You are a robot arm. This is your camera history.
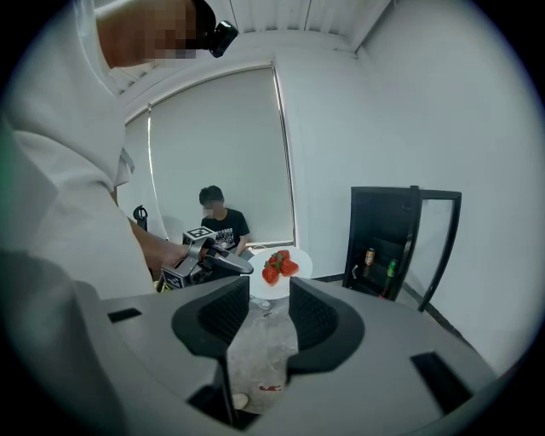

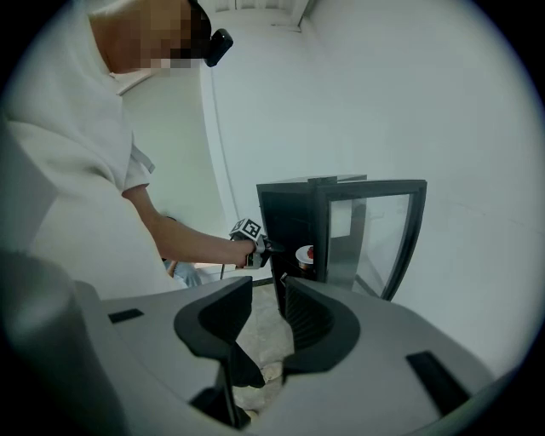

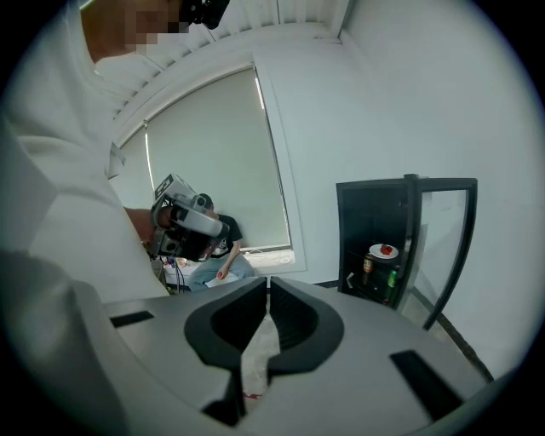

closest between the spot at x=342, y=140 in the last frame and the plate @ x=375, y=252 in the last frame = plate @ x=375, y=252 in the last frame
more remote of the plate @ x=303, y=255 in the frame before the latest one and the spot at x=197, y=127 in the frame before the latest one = spot at x=197, y=127 in the frame before the latest one
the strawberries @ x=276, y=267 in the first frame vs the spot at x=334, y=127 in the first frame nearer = strawberries @ x=276, y=267 in the first frame
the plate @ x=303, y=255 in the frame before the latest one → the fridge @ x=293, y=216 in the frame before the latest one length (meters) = 0.204
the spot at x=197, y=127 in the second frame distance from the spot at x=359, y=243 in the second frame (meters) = 1.373
